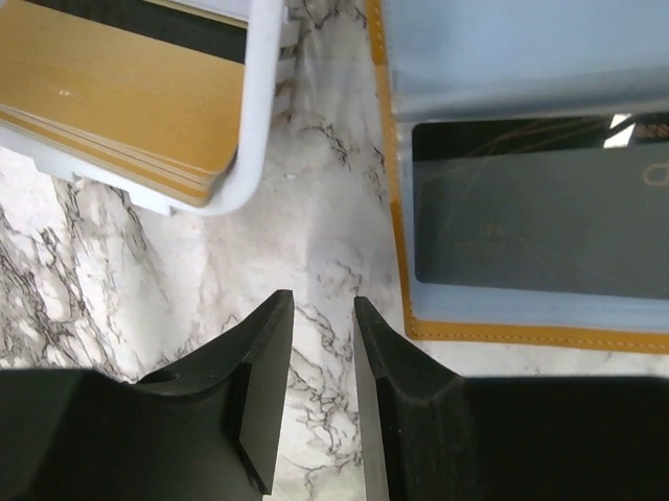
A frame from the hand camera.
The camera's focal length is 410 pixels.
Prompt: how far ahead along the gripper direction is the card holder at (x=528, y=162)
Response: 0.010 m

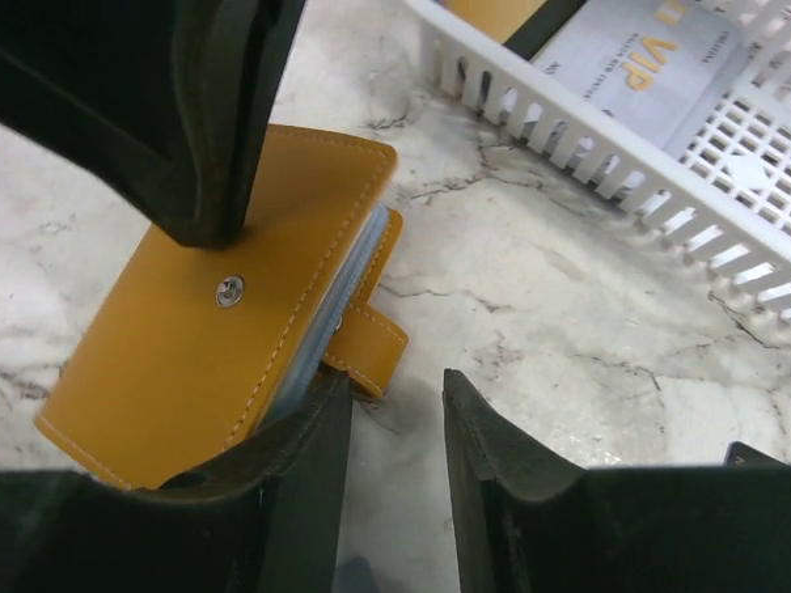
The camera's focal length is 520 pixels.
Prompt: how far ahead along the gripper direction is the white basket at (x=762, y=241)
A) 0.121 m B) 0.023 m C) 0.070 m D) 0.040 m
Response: B

